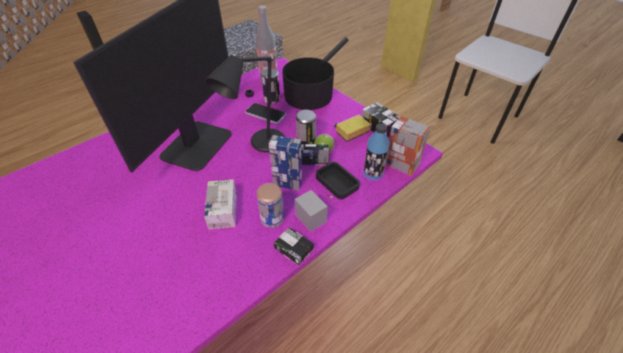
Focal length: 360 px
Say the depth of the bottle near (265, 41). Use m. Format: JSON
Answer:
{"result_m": 1.39}
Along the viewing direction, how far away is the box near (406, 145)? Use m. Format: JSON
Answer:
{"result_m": 1.09}
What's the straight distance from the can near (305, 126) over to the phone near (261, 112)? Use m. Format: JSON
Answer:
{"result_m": 0.28}
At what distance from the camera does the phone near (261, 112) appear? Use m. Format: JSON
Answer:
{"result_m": 1.37}
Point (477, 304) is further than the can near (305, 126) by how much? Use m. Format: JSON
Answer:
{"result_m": 0.43}
